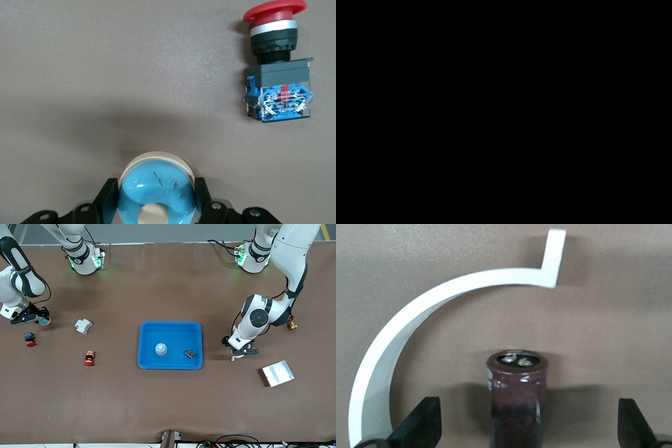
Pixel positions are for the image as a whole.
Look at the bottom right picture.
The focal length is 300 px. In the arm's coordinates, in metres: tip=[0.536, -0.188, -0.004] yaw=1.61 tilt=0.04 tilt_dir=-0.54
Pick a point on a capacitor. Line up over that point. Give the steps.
Capacitor: at (516, 415)
Where the gripper would land: (529, 415)
Offset right in the image: about -0.003 m
Offset up in the image: about 0.014 m
Image right, in the arm's axes = (cos(yaw), sin(yaw)) = (cos(1.61), sin(1.61)) = (-0.039, 0.999)
Image up, in the arm's axes = (-sin(yaw), cos(yaw)) = (-0.999, -0.039)
Move = offset right * image right + offset up * image up = -0.003 * (-0.039, 0.999) + 0.014 * (-0.999, -0.039) = (-0.014, -0.004) m
Goal = tip + move = (0.536, -0.188) + (-0.014, -0.004) = (0.522, -0.192) m
Length of the move = sqrt((-0.014)^2 + (-0.004)^2) = 0.015 m
Lined up already (within 0.02 m)? 0.015 < 0.02, so yes
